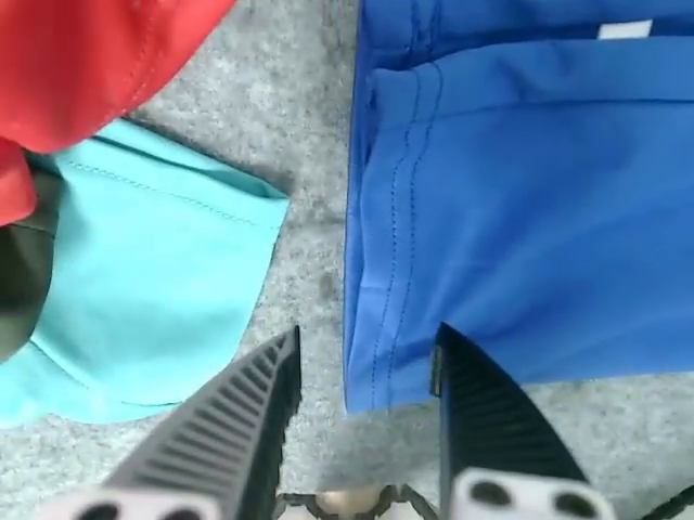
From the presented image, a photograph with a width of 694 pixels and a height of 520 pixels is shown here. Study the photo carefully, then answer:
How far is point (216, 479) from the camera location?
79mm

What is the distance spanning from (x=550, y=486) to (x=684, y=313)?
146 mm

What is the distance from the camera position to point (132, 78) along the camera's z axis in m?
0.126

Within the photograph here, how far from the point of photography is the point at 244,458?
0.083 m

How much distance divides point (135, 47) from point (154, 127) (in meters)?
0.034

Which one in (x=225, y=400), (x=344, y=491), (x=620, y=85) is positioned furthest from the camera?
(x=344, y=491)

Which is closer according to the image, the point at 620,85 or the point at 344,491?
the point at 620,85

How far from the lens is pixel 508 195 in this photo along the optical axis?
0.510ft

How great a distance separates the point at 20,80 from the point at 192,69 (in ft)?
0.193

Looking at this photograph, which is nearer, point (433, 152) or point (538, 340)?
point (433, 152)

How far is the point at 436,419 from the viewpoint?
226 mm

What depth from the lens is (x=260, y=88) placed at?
0.147 metres

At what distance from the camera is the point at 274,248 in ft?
0.573

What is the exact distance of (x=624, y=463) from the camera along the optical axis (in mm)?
253

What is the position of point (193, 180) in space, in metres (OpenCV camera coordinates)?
(-0.048, -0.025, 0.154)

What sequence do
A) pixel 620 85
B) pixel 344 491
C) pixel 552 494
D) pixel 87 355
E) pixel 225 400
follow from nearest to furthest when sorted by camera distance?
pixel 552 494 < pixel 225 400 < pixel 620 85 < pixel 87 355 < pixel 344 491

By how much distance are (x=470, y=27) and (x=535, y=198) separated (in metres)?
0.055

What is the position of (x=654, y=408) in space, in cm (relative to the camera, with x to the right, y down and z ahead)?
(14.6, 7.0, 23.2)

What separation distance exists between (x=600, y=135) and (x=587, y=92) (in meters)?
0.014

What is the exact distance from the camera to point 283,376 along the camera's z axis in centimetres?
10.9

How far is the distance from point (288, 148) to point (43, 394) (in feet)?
0.400

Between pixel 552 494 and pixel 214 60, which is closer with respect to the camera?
pixel 552 494

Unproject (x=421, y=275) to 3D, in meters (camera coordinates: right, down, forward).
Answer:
(0.027, 0.005, 0.173)
